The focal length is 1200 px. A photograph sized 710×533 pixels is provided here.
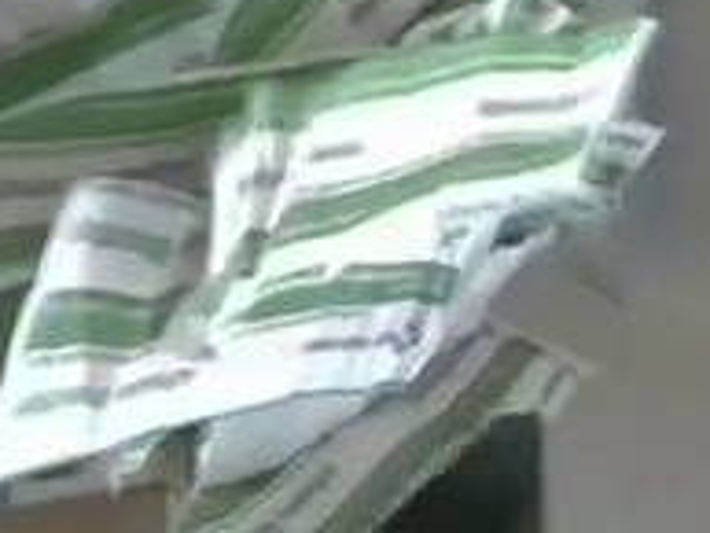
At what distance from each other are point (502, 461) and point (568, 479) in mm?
121

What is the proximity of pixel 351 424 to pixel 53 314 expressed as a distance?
8.8 centimetres

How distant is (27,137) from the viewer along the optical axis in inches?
5.63

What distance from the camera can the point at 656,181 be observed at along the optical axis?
25.1 centimetres

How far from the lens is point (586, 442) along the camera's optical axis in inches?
8.54

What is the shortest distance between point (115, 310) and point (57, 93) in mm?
28

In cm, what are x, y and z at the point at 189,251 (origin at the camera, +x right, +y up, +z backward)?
(-1.9, 0.2, -14.5)

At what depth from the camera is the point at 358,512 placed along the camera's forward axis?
202 mm

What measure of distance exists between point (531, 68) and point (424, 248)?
31 mm

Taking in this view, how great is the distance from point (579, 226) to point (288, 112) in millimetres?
124

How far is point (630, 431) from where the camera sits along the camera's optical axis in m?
0.219

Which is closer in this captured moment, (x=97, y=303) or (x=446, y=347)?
(x=97, y=303)

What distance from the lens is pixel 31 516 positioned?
19.9 centimetres

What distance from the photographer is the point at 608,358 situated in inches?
9.25

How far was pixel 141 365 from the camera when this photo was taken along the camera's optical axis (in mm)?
150

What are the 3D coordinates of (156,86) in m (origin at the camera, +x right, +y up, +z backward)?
(-0.023, 0.021, -0.147)

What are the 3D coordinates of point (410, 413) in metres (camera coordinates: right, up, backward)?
(0.011, -0.027, -0.219)

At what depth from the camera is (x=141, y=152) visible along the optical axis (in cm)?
14.6

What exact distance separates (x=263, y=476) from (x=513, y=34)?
84 millimetres
